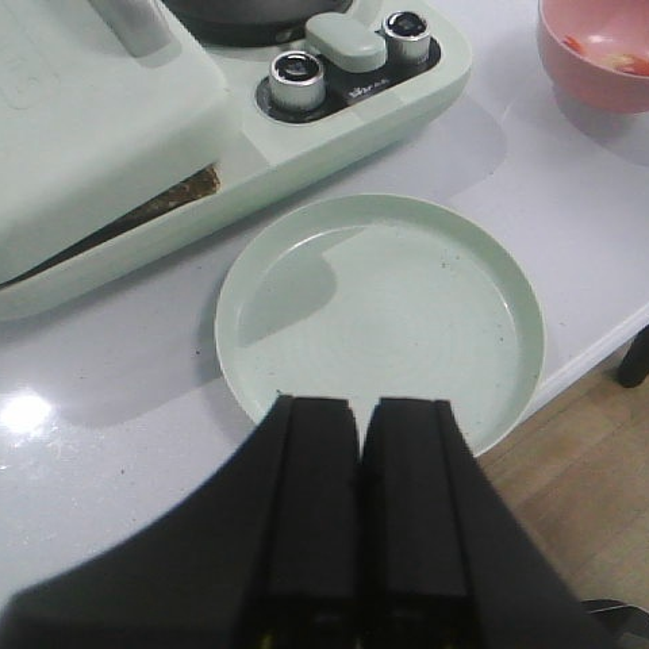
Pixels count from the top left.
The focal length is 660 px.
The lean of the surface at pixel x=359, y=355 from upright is 89°.
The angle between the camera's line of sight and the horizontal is 60°.
